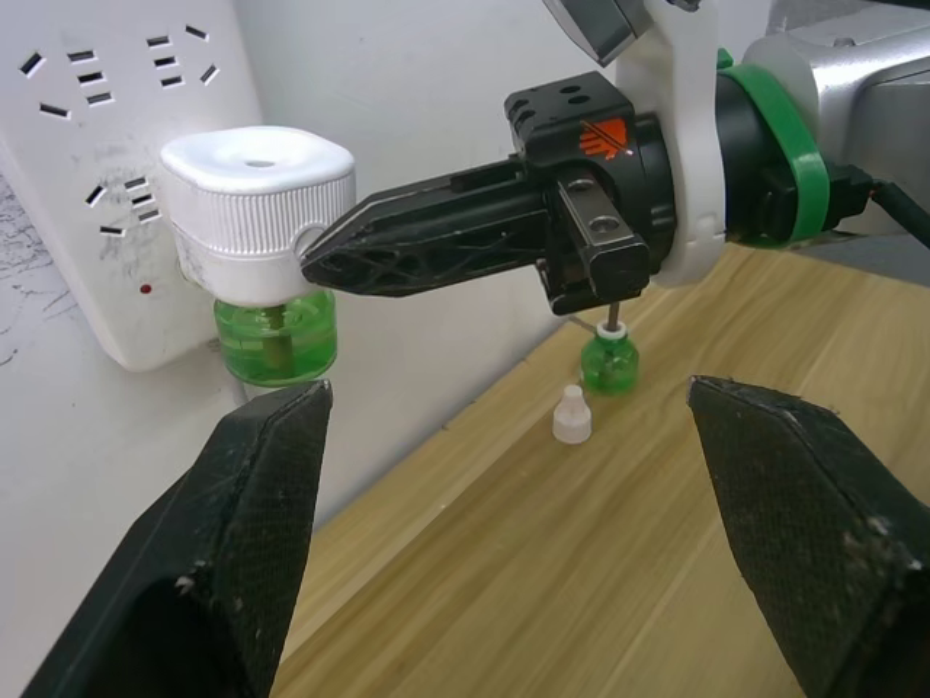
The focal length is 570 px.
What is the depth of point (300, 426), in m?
0.084
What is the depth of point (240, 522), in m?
0.063
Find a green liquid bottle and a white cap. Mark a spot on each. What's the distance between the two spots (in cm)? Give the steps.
Green liquid bottle: pixel (272, 335), depth ≈ 20.6 cm
White cap: pixel (573, 416), depth ≈ 41.8 cm
Offset in the image plane ≈ 15.8 cm
Depth offset = 41.8 − 20.6 = 21.2 cm
Straight-line distance = √(offset in the image plane² + depth offset²) = √(15.8² + 21.2²) = 26.4 cm
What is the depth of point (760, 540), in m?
0.080
